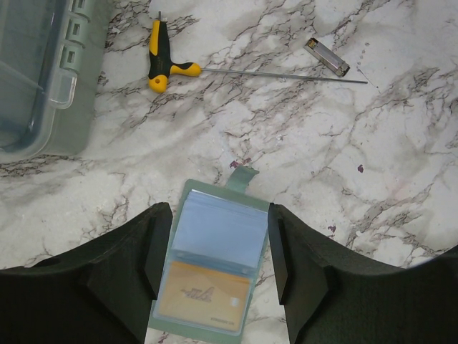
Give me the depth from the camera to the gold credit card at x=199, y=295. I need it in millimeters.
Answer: About 289 mm.
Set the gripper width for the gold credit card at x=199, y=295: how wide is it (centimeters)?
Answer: 5.6 cm
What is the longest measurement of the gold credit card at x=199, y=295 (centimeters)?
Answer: Around 8.7 cm, longest side.
